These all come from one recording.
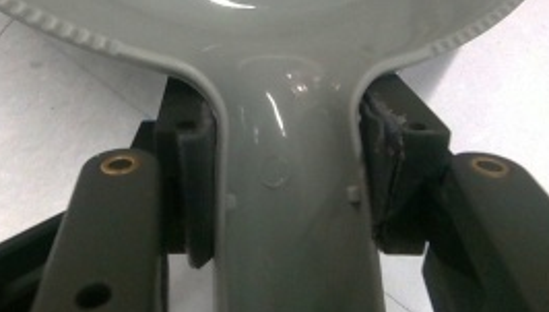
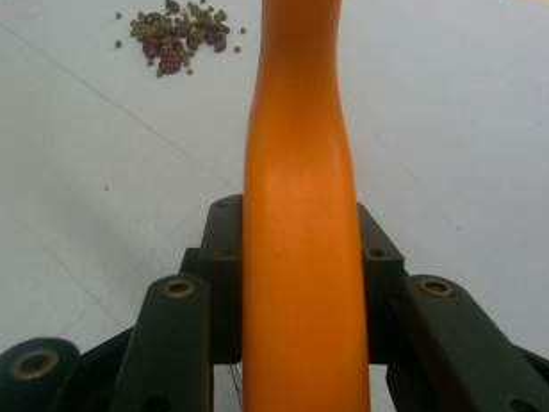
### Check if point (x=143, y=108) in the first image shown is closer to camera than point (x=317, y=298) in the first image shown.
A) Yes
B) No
B)

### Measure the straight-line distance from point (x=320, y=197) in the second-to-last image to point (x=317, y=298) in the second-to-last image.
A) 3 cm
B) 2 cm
B)

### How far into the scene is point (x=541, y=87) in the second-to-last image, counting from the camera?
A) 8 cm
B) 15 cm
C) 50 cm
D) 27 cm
B)

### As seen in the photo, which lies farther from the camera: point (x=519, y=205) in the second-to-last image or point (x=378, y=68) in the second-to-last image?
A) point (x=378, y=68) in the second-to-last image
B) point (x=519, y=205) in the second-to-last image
A)

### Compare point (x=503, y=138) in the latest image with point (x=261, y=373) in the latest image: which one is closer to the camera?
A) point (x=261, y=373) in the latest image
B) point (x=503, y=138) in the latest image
A)

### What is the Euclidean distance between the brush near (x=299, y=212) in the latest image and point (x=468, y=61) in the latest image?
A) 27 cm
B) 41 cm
A)

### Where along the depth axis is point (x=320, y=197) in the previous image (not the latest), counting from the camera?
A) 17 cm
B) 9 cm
B)

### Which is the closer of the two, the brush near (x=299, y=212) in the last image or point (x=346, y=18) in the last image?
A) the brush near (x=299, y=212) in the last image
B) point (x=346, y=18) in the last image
A)

